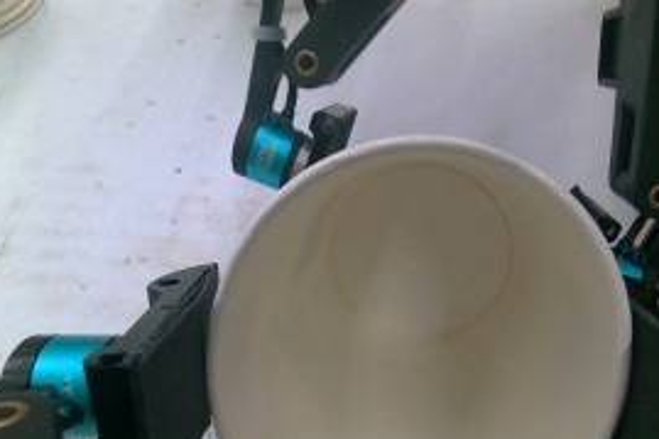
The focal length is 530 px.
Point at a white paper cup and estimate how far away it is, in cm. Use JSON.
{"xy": [417, 359], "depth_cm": 14.0}
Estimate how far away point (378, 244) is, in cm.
14.1
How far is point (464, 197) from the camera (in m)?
0.125
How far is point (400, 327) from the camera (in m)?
0.148
